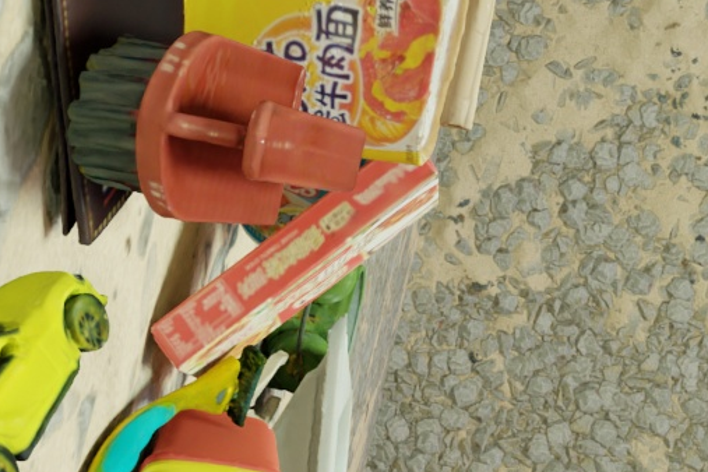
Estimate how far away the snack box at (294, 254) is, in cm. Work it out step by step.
Edges: (168, 361), (433, 163)
Actual size across the view: about 16.1 cm
Size in the image = sqrt((433 - 168)^2 + (361 - 163)^2) = 331 px
Focal length: about 1280 px
Depth = focal length * actual size / size in the image = 1280 * 16.1 / 331 = 62.3 cm
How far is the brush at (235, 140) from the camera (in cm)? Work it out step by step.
Edges: (78, 87), (356, 184)
Actual size across the view: about 9.8 cm
Size in the image = sqrt((356 - 78)^2 + (184 - 87)^2) = 294 px
Depth = focal length * actual size / size in the image = 1280 * 9.8 / 294 = 42.7 cm
